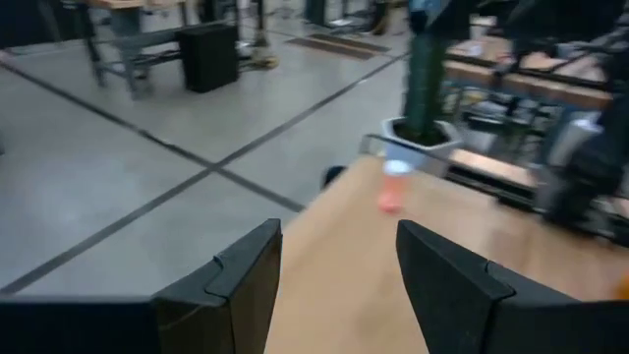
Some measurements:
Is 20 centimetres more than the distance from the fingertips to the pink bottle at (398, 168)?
No.
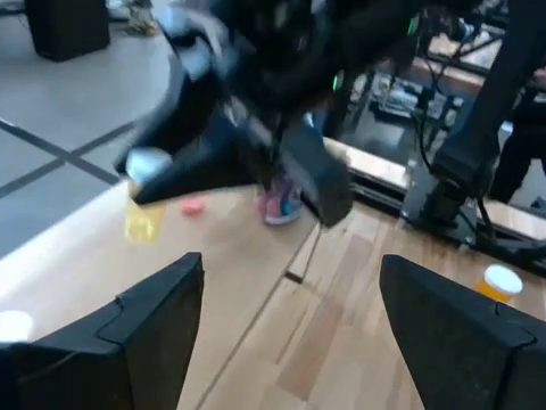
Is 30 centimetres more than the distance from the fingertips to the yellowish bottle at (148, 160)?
Yes.
